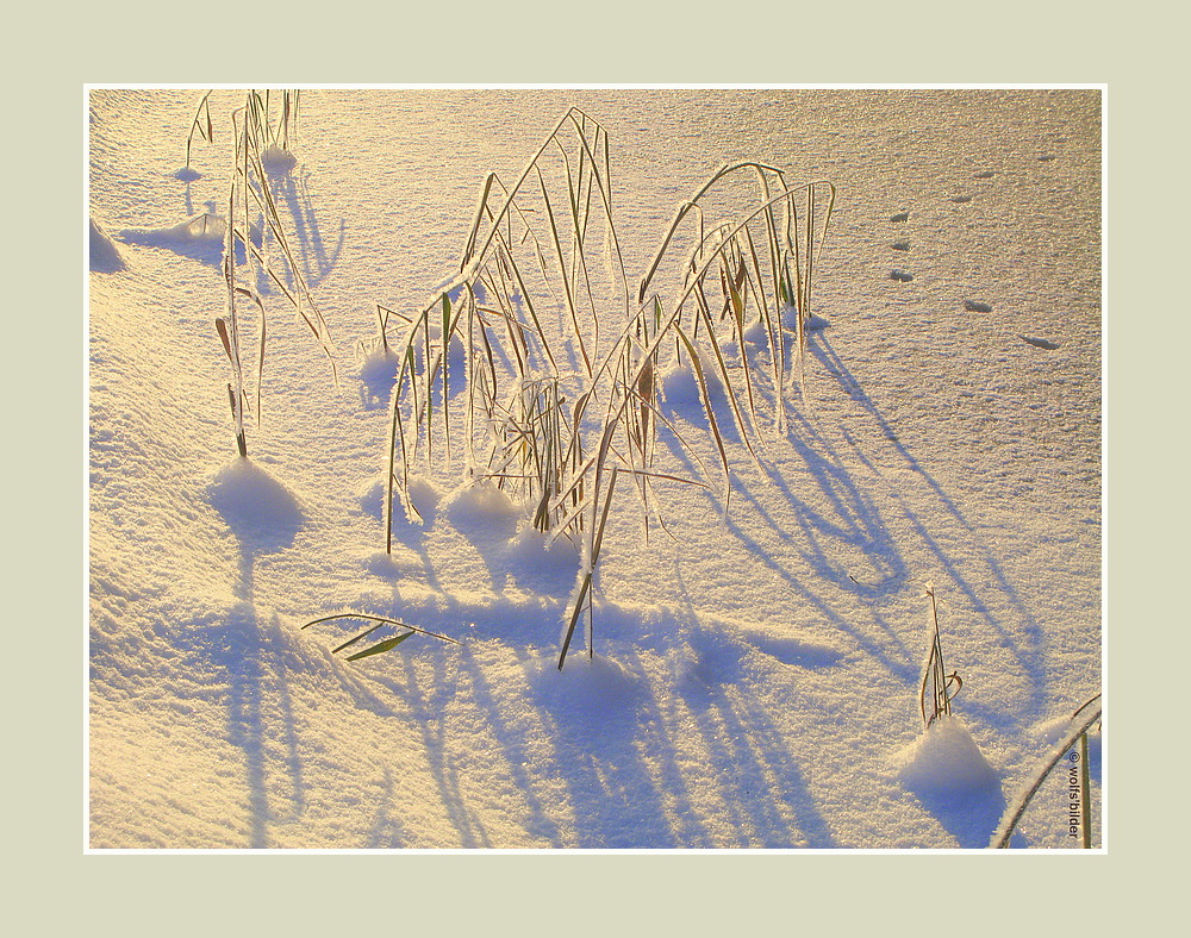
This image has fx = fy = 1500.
Guess how far the snow mound @ (945,760) is from the lens. [cm]
221 centimetres
Which is closer: the surface at (868,514), the surface at (885,776)?
The surface at (885,776)
camera to the surface at (630,581) distance pls
[cm]
259 centimetres
what depth is the surface at (648,566) at
[cm]
263 centimetres
